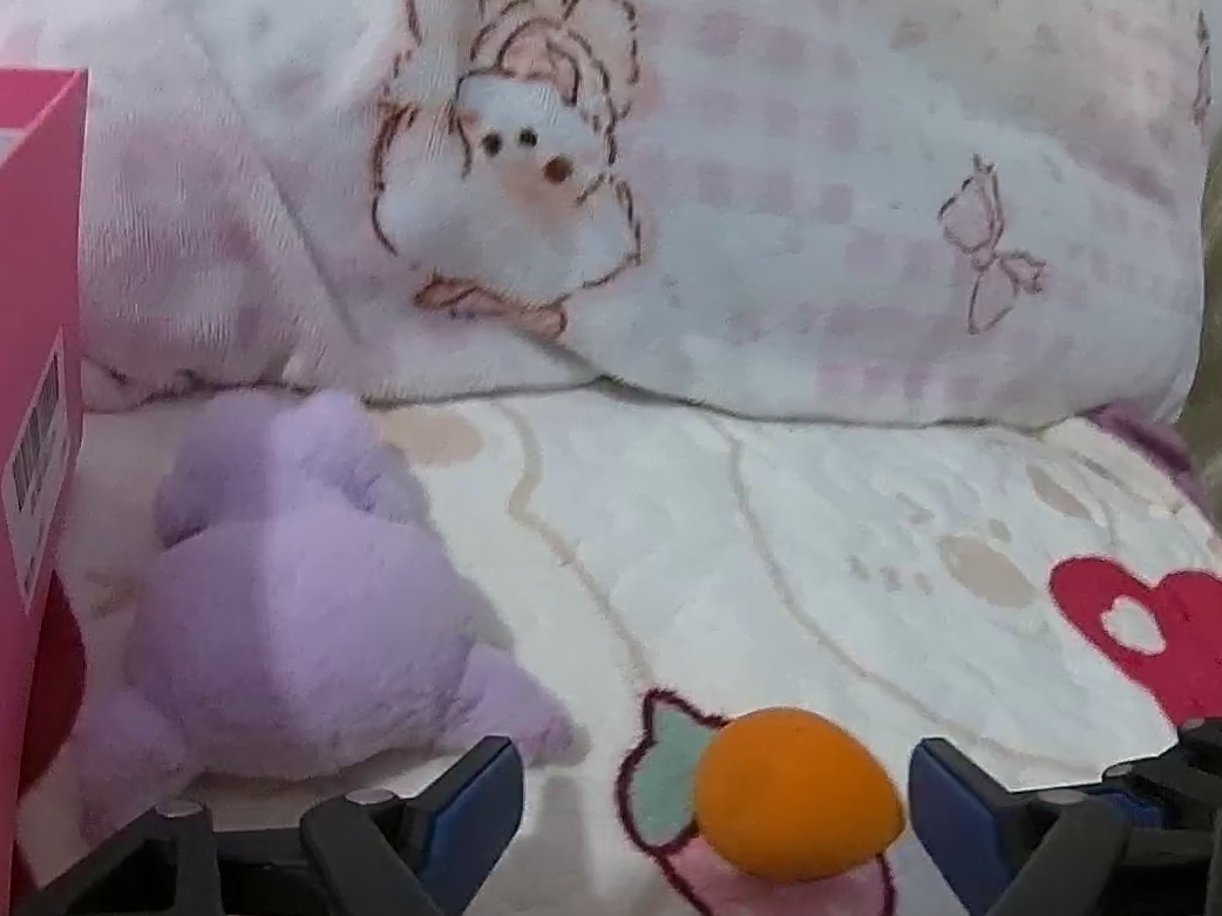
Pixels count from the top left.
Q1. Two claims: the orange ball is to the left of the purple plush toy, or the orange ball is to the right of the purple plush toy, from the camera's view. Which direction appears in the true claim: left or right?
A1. Right.

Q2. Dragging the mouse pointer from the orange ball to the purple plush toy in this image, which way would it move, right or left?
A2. Left.

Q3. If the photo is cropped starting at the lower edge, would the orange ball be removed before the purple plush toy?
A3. Yes.

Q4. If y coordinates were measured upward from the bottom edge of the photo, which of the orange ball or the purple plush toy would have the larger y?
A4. The purple plush toy.

